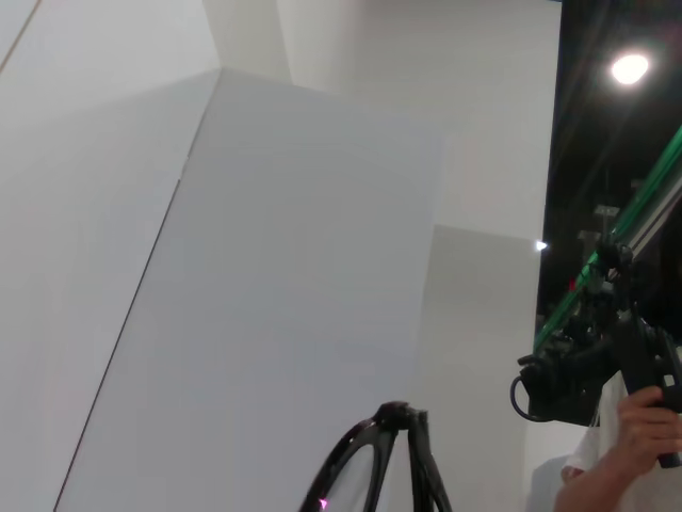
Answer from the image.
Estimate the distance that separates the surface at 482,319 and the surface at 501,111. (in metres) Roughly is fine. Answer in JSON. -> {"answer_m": 0.8}
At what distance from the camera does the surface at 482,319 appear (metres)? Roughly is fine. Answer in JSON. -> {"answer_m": 2.0}
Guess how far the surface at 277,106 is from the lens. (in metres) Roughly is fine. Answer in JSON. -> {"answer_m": 1.1}
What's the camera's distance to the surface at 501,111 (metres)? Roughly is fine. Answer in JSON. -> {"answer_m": 2.3}
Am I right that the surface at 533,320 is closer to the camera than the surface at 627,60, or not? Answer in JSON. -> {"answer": true}
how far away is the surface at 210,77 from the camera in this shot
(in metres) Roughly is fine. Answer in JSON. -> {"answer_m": 1.0}
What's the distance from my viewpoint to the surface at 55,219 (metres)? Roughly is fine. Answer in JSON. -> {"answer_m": 0.7}
